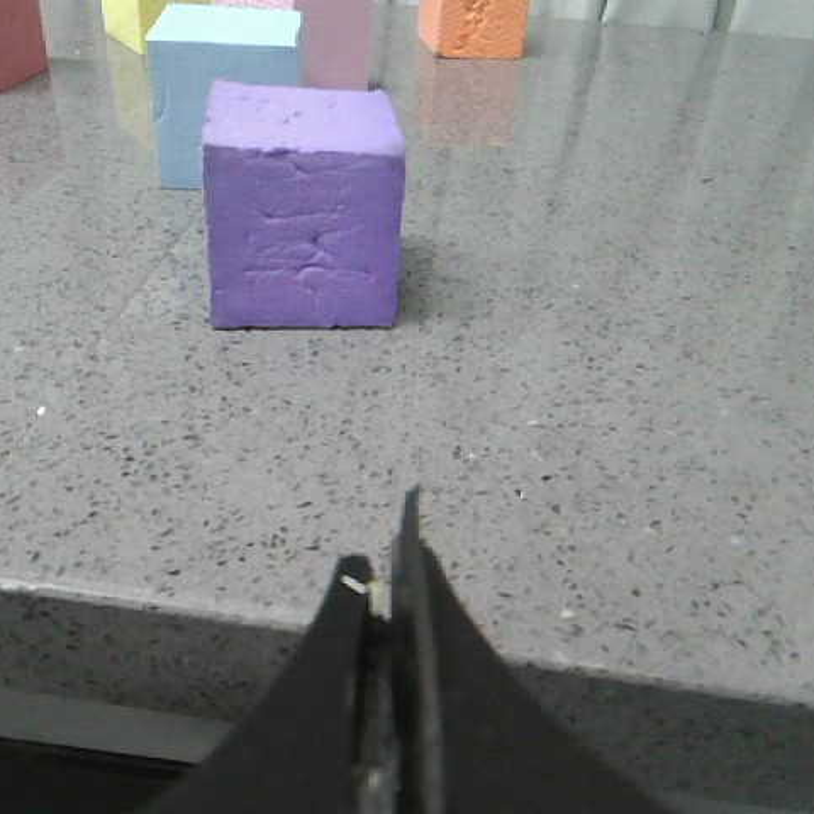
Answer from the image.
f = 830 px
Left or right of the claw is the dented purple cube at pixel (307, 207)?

Left, that's it.

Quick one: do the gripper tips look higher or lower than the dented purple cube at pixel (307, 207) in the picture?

In the picture, the gripper tips appear lower than the dented purple cube at pixel (307, 207).

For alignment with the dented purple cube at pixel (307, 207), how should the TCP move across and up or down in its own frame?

Move the gripper 2.3 centimeters left and 3.4 centimeters up.

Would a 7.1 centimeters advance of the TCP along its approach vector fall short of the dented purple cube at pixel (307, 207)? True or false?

true

